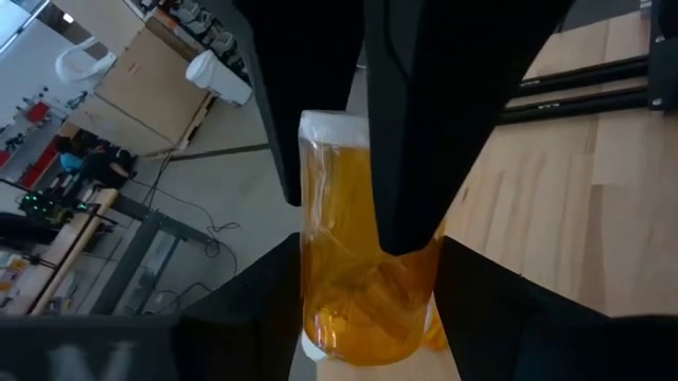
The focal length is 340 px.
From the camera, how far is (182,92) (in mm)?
4145

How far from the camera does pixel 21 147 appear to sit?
366.1cm

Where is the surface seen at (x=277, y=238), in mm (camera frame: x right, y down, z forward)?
(-429, 302, 2293)

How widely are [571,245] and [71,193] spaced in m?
3.053

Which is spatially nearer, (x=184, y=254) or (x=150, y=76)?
(x=184, y=254)

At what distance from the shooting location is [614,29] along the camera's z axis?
0.541 meters

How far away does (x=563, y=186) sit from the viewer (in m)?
0.467

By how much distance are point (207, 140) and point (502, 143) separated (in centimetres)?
415.3

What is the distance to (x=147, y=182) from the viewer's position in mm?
4255

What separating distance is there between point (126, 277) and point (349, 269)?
271.9 cm

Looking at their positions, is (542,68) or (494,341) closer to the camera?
(494,341)

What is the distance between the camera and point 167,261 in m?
2.880

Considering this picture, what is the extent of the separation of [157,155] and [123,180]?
1.676ft

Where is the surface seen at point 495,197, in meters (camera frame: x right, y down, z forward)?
(0.235, 0.006, 0.521)

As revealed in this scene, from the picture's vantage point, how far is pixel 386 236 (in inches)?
3.06

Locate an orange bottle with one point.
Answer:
[339, 254]

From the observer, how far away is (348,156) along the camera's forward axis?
8.1 centimetres

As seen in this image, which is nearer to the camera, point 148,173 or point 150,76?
point 150,76
